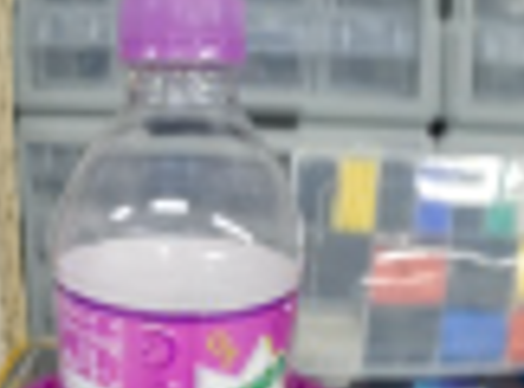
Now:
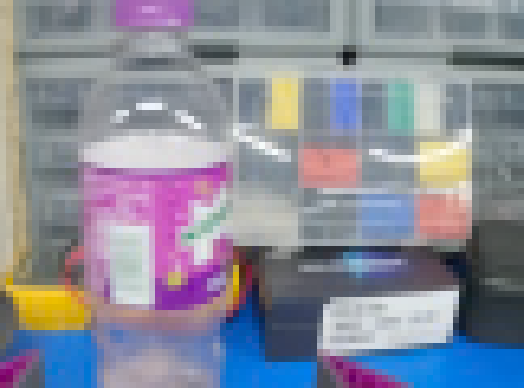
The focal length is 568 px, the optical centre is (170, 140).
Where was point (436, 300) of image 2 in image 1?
out of view
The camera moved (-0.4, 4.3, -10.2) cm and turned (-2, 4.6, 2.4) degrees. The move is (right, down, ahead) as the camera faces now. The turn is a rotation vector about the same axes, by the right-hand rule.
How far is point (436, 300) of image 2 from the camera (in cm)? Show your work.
Match in image 1: out of view, so can't triangulate
Depth by eye ≈ 34.7 cm
